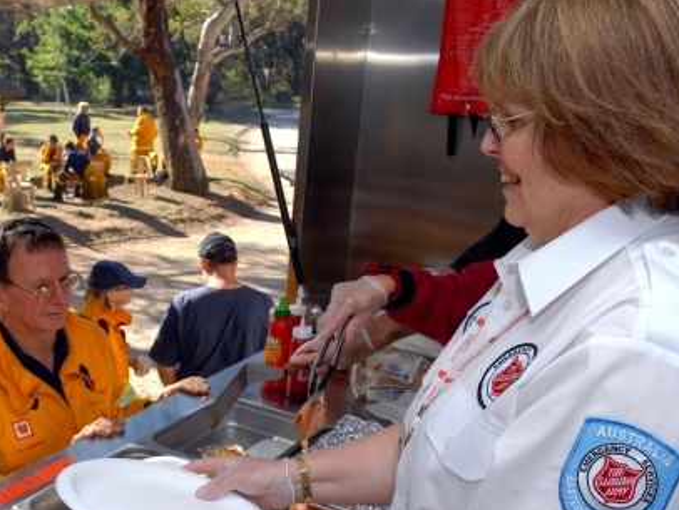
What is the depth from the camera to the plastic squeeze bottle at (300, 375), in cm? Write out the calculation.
Edge pixels: (303, 316), (295, 403)
Real span across the line of sight: about 30.1 cm
Apparent span = sqrt((303 - 295)^2 + (403 - 316)^2) = 87 px
Focal length: about 750 px
Distance = focal length * real span / apparent span = 750 * 30.1 / 87 = 259.5 cm
